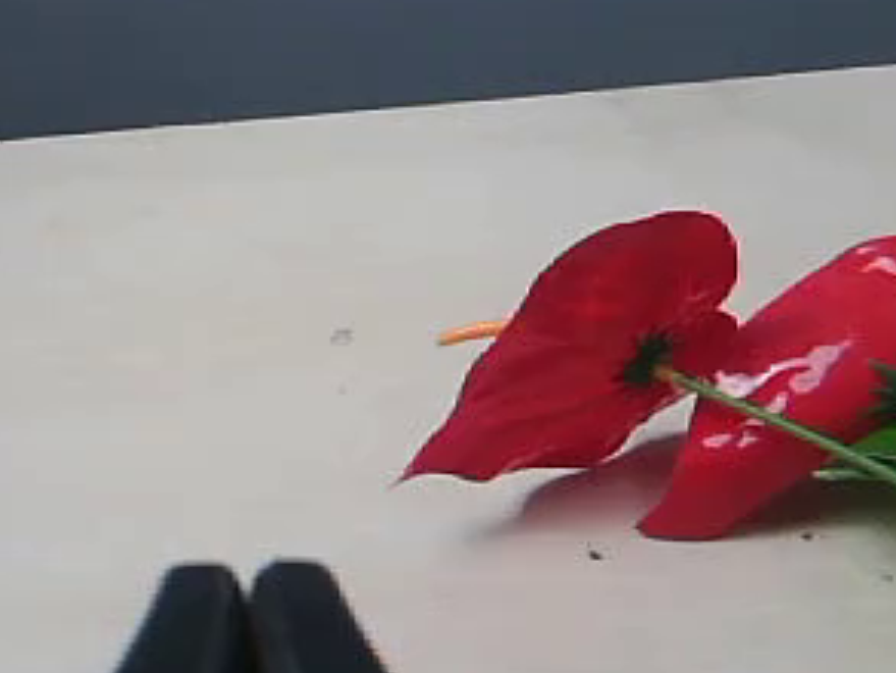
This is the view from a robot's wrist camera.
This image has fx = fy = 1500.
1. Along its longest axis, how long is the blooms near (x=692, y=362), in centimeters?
10.4 centimeters or so.
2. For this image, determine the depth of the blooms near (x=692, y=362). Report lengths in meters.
The camera is 0.424 meters from the blooms near (x=692, y=362).
